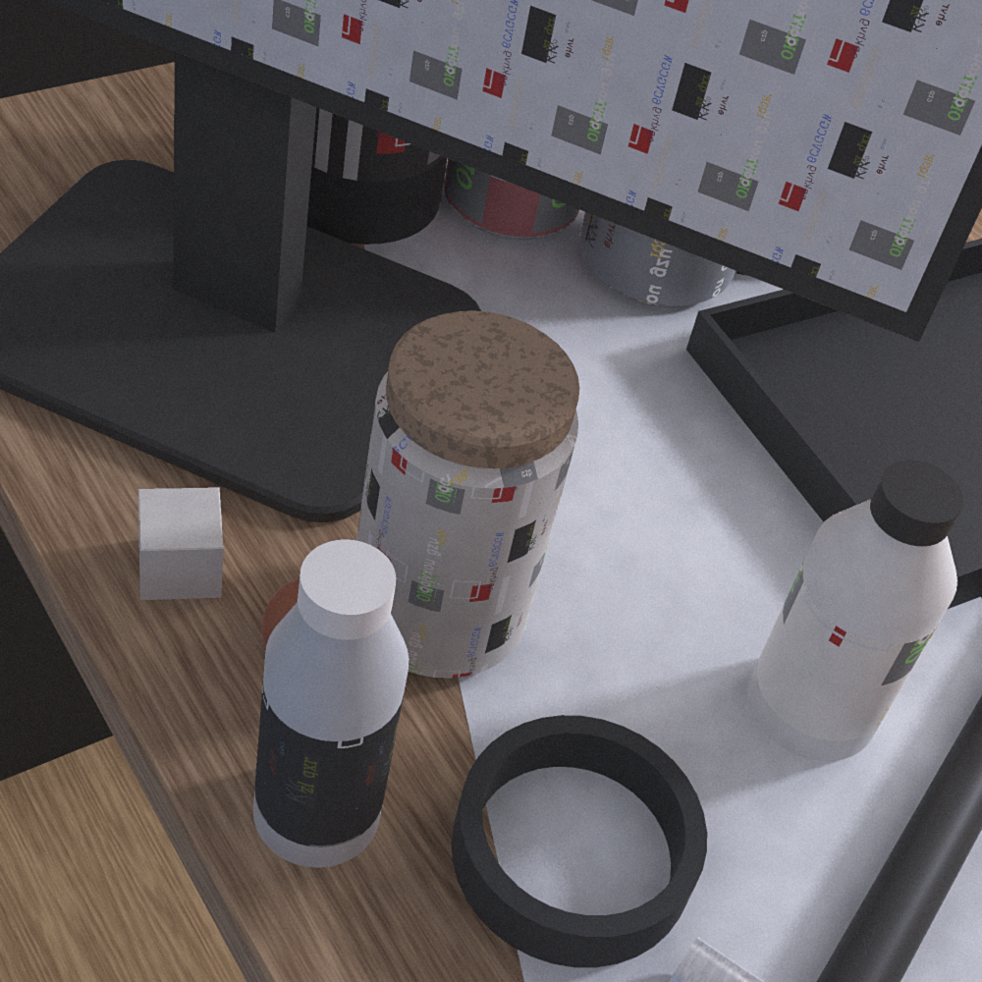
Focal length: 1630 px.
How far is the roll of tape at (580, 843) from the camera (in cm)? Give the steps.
Real size ≈ 9.0 cm
Edge pixels: (464, 785), (688, 897)
Size in the image = √((688 − 464)² + (897 − 785)²) = 250 px
Distance from the camera = focal length × real size / size in the image = 1630 × 9.0 / 250 = 58.7 cm
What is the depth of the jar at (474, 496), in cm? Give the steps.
Real size ≈ 7.2 cm
Edge pixels: (365, 475), (556, 513)
Size in the image = √((556 − 365)² + (513 − 475)²) = 195 px
Distance from the camera = focal length × real size / size in the image = 1630 × 7.2 / 195 = 60.2 cm
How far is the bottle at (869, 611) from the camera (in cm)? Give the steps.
Real size ≈ 5.4 cm
Edge pixels: (796, 575), (928, 641)
Size in the image = √((928 − 796)² + (641 − 575)²) = 148 px
Distance from the camera = focal length × real size / size in the image = 1630 × 5.4 / 148 = 59.5 cm
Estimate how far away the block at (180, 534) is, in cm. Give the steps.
Real size ≈ 4.5 cm
Edge pixels: (179, 488), (182, 598)
Size in the image = √((182 − 179)² + (598 − 488)²) = 110 px
Distance from the camera = focal length × real size / size in the image = 1630 × 4.5 / 110 = 66.7 cm
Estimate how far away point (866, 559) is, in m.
0.59
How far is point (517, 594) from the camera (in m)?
0.63
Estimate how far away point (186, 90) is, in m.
0.69
